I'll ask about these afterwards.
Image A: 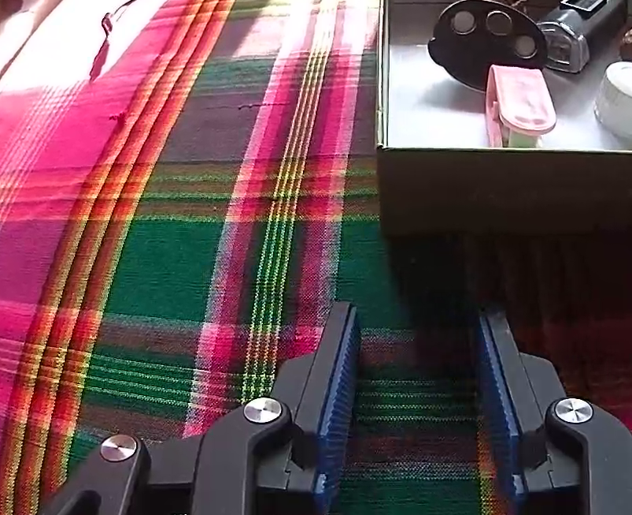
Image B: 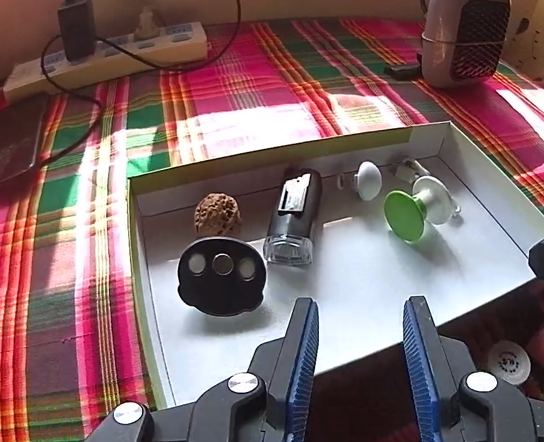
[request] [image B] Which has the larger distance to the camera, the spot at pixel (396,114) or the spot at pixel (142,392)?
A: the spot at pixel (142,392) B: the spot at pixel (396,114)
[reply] B
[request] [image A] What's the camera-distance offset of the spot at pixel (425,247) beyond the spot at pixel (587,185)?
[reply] 28 millimetres
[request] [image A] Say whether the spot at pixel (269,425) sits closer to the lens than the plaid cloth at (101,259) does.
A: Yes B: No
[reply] A
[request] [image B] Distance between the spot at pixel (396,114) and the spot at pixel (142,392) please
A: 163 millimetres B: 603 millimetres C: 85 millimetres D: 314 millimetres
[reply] D
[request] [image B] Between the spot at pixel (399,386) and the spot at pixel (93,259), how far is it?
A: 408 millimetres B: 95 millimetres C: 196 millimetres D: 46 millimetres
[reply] C
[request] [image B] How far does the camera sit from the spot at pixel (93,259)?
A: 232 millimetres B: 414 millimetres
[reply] A
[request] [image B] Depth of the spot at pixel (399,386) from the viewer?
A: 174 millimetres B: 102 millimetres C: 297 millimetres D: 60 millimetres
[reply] A
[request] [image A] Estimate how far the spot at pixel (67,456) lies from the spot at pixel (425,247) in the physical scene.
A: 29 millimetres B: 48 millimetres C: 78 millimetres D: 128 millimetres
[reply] D
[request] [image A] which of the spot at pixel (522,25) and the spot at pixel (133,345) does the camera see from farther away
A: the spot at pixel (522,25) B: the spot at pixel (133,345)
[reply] A
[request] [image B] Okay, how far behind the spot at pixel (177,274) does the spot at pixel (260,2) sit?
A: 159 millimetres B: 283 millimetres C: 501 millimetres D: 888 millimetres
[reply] B
